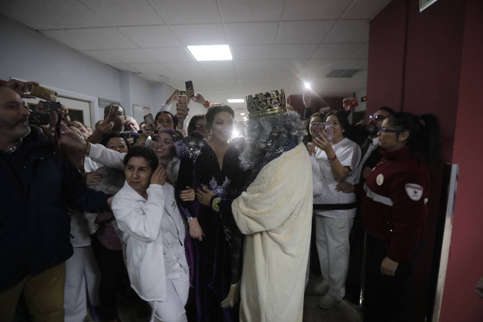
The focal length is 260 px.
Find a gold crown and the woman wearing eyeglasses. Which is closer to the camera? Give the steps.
Gold crown: pixel (266, 104), depth: about 148.8 cm
Woman wearing eyeglasses: pixel (333, 206), depth: about 202.3 cm
Depths: 148.8 < 202.3
Closer: gold crown
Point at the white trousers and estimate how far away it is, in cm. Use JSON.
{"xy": [333, 251], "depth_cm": 205.6}
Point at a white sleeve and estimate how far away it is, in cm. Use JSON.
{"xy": [140, 217], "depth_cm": 140.9}
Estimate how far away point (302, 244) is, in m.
1.439
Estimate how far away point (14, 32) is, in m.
2.902
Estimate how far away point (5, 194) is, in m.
1.294
